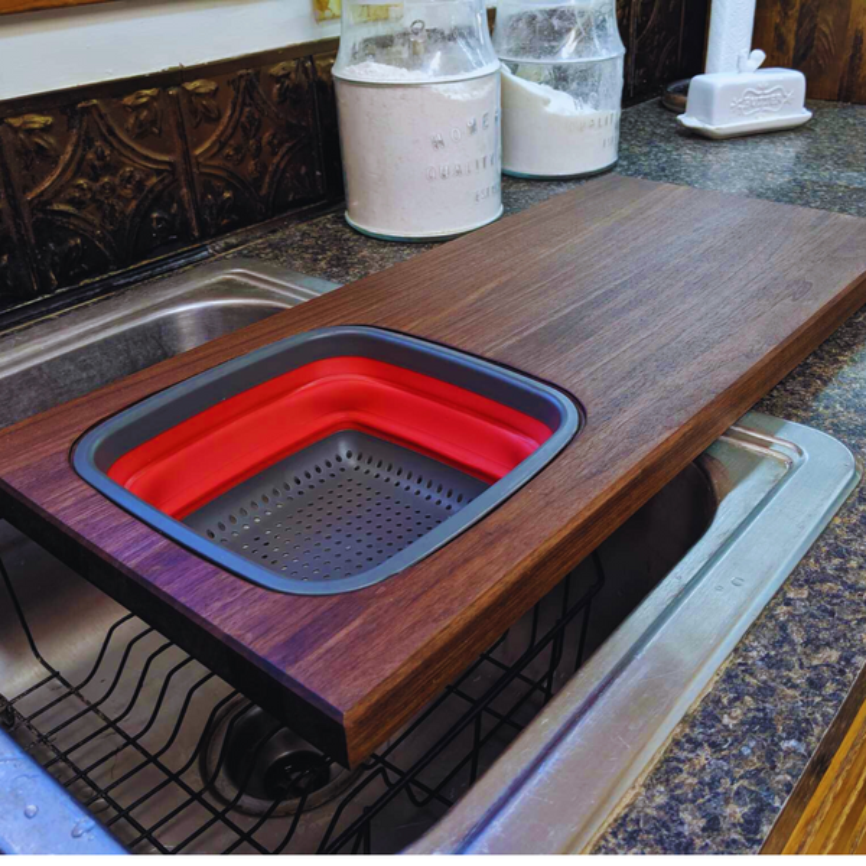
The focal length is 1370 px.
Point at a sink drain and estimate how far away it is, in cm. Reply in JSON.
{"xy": [267, 764], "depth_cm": 103.4}
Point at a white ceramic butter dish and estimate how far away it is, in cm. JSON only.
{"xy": [745, 101], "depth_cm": 160.4}
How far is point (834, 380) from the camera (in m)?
1.025
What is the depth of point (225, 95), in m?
1.244
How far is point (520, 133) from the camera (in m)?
1.432
